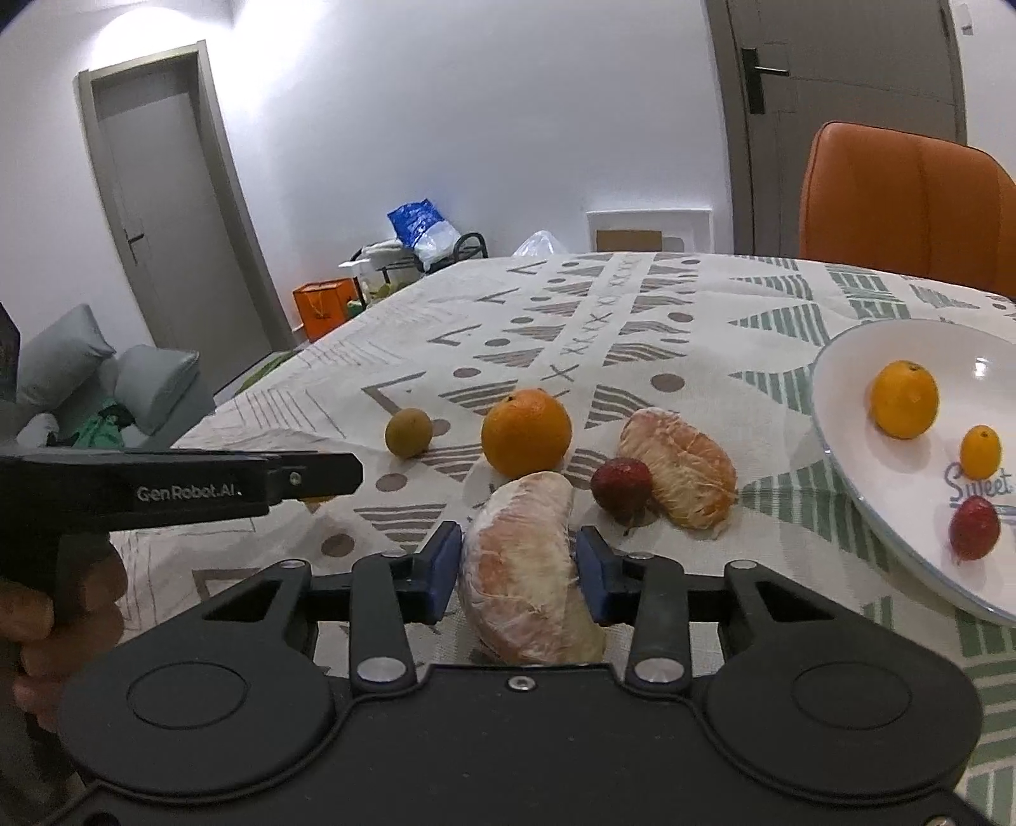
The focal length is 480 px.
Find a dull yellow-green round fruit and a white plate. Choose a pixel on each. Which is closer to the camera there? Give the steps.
Dull yellow-green round fruit: pixel (411, 428), depth: about 24.7 cm
White plate: pixel (908, 488), depth: about 15.4 cm
Depths: 15.4 < 24.7
Answer: white plate
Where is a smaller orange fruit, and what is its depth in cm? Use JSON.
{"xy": [905, 391], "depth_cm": 16.5}
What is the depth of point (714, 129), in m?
1.252
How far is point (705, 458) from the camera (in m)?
0.184
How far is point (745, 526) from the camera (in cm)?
16.9
